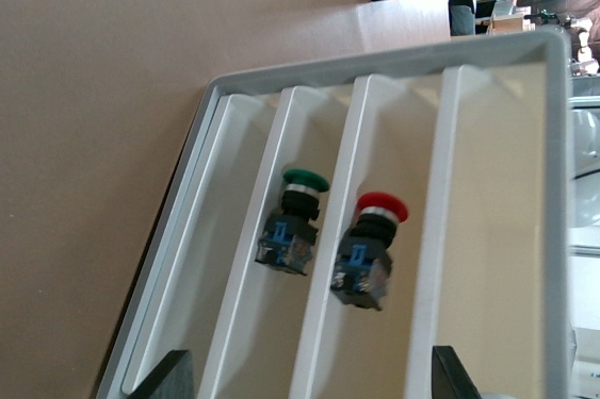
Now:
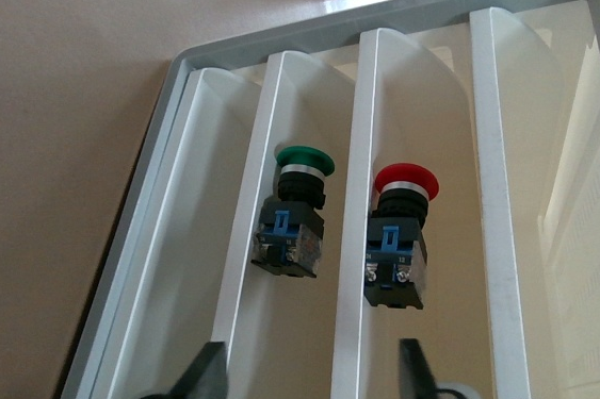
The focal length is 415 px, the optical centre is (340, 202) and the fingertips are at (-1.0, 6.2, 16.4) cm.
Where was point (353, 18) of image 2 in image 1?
[350, 65]
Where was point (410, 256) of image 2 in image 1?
[369, 271]
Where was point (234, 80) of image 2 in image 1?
[256, 103]
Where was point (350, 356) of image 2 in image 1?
[311, 343]
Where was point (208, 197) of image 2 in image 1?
[229, 200]
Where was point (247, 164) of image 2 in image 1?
[257, 182]
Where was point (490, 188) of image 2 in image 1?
[431, 227]
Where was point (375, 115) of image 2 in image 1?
[359, 150]
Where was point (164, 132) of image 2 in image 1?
[196, 149]
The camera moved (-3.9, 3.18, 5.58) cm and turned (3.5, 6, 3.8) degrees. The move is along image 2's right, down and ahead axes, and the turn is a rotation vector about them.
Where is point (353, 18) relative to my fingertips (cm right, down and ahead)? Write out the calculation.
Same point in image 1: (350, 65)
Lens distortion: small
With the camera's turn undone = (350, 65) rotated by (-3.5, -6, -3.8) degrees = (299, 93)
Shift in y = 93 − 18 = 75 px
Pixels from centre = 93 − 202 = -109 px
Depth = (focal length × move down − pixels from centre × move ahead) ÷ shift = (415 × 3.18 − (-109) × 5.58) ÷ 75 = (1319.7 − (-608.22)) ÷ 75 = 1927.92 ÷ 75 = 25.7 cm
Right of the camera = (x − centre x) × depth ÷ focal length = (353 − 340) × 25.7 ÷ 415 = 0.8 cm
Down from the camera = (y − centre y) × depth ÷ focal length = (18 − 202) × 25.7 ÷ 415 = -11.4 cm
From the fingertips = (right, down, depth) − fingertips = (0.8, -11.4, 25.7) − (-1.0, 6.2, 16.4) = (1.8, -17.6, 9.3) cm
Between the fingers? no
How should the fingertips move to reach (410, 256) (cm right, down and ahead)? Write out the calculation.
Same point in image 1: (369, 271)
Lens distortion: small
With the camera's turn undone = (369, 271) rotated by (-3.5, -6, -3.8) degrees = (331, 296)
Shift in x = 331 − 410 = -79 px
Pixels from centre = 331 − 340 = -9 px
Depth = (focal length × move right − pixels from centre × move ahead) ÷ shift = (415 × (-3.9) − (-9) × 5.58) ÷ (-79) = (-1618.5 − (-50.22)) ÷ (-79) = -1568.28 ÷ (-79) = 19.9 cm
Right of the camera = (x − centre x) × depth ÷ focal length = (410 − 340) × 19.9 ÷ 415 = 3.4 cm
Down from the camera = (y − centre y) × depth ÷ focal length = (256 − 202) × 19.9 ÷ 415 = 2.6 cm
From the fingertips = (right, down, depth) − fingertips = (3.4, 2.6, 19.9) − (-1.0, 6.2, 16.4) = (4.4, -3.6, 3.5) cm
Between the fingers? no
